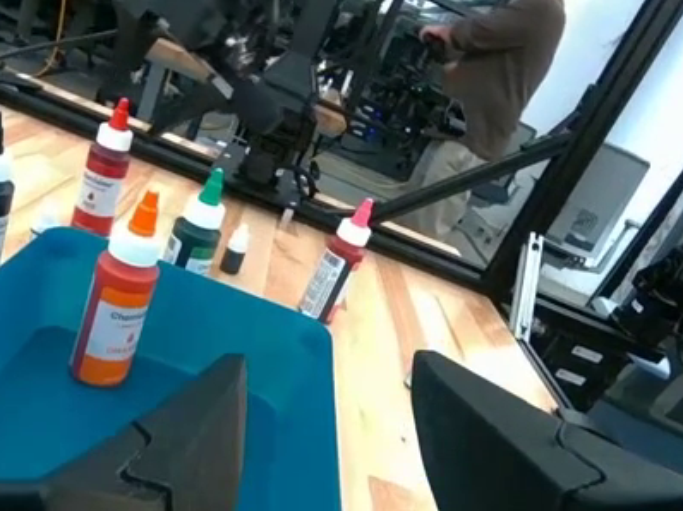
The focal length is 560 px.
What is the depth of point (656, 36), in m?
0.640
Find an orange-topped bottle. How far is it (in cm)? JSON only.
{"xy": [126, 278], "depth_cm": 29.8}
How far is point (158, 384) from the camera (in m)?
0.353
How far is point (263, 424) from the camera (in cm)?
36.0
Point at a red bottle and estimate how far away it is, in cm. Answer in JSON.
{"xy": [110, 151], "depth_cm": 45.1}
